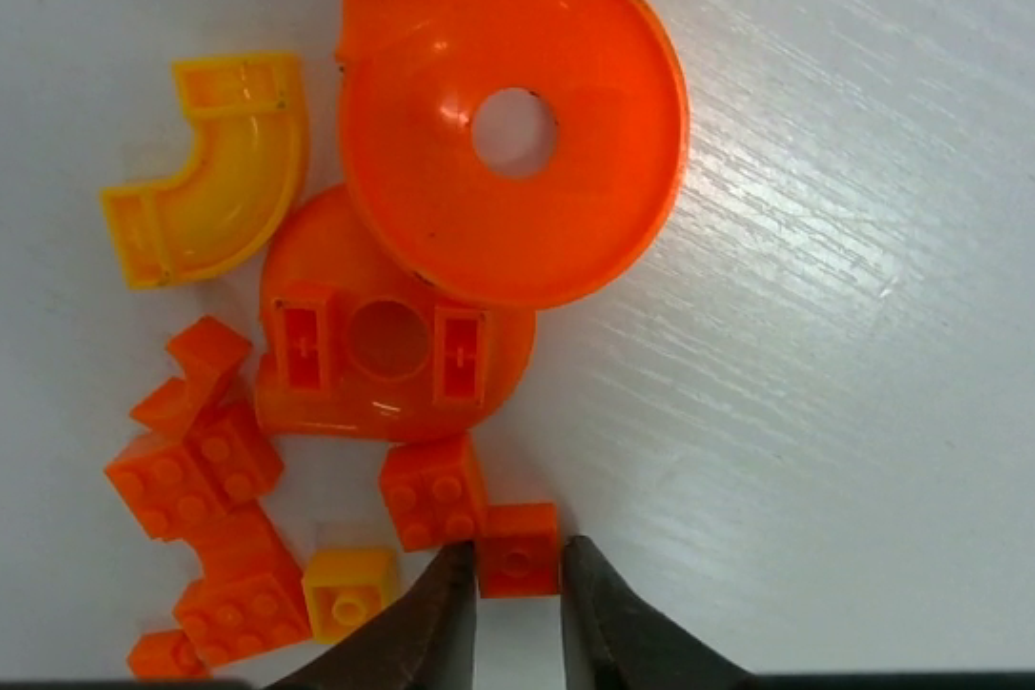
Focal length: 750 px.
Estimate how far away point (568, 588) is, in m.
0.13
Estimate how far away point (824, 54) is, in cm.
11.5
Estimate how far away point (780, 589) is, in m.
0.16
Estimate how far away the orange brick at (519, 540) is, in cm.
15.2
